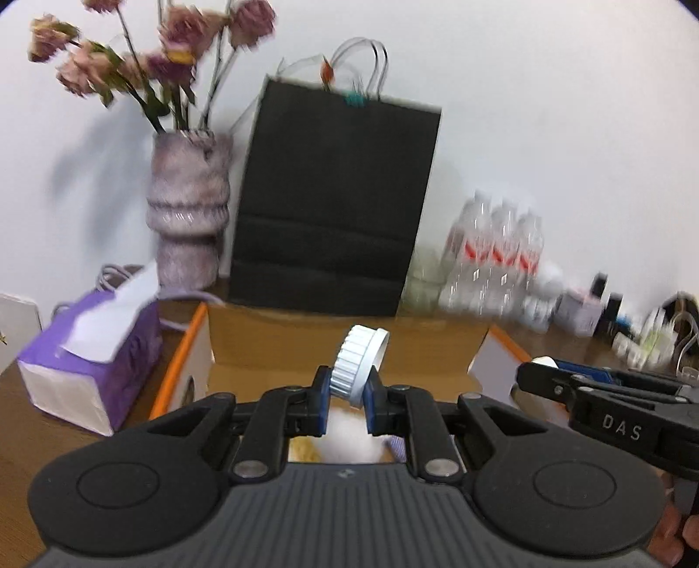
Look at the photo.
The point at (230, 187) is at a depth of 481 mm.
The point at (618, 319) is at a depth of 618 mm.
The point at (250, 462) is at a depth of 60 mm.
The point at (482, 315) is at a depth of 599 mm.
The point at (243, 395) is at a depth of 292 mm.
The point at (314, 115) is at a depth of 390 mm.
